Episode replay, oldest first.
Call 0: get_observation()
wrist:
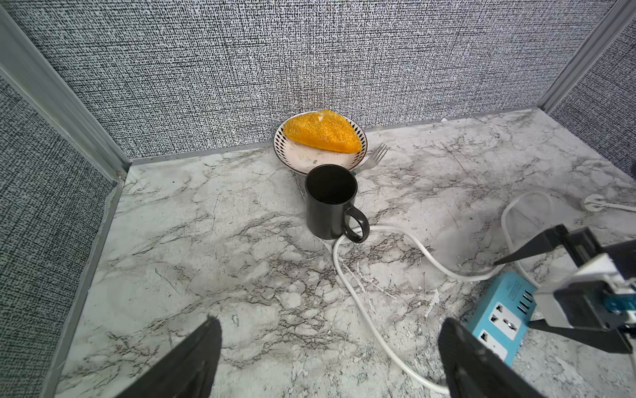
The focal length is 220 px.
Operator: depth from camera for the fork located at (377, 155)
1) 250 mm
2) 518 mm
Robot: 2)
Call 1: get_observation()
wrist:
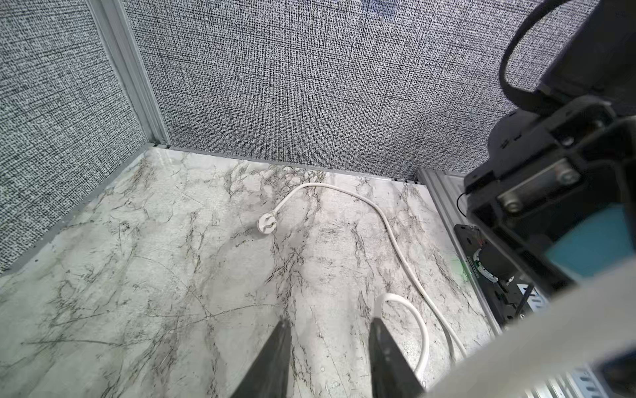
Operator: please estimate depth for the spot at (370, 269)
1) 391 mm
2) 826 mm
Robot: 1)
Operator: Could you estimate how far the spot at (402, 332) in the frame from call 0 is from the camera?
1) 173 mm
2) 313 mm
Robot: 2)
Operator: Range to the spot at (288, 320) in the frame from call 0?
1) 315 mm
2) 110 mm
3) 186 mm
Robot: 1)
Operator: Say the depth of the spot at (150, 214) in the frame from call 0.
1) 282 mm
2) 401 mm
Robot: 2)
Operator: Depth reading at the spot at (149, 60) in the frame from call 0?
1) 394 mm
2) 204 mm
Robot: 1)
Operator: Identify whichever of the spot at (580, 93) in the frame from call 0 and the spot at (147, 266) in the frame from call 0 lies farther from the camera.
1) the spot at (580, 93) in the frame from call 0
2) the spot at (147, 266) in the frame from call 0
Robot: 1)
